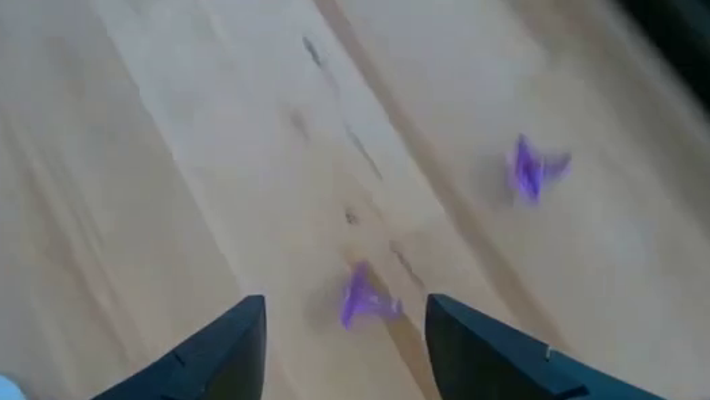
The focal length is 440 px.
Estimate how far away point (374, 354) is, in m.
0.17
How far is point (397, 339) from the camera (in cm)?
17.1
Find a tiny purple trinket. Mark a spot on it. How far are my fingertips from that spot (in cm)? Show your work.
Where the fingertips would meet: at (353, 312), depth ≈ 10.9 cm
Tiny purple trinket: at (366, 303), depth ≈ 17.5 cm
Forward = object depth - fingertip depth = 17.5 - 10.9 = 6.6 cm
Right of the fingertips ≈ 1.2 cm
Down from the fingertips ≈ 0.7 cm
Straight-line distance = sqrt(forward^2 + right^2 + down^2) = sqrt(6.6^2 + 1.2^2 + 0.7^2) = 6.7 cm
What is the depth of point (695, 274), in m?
0.16
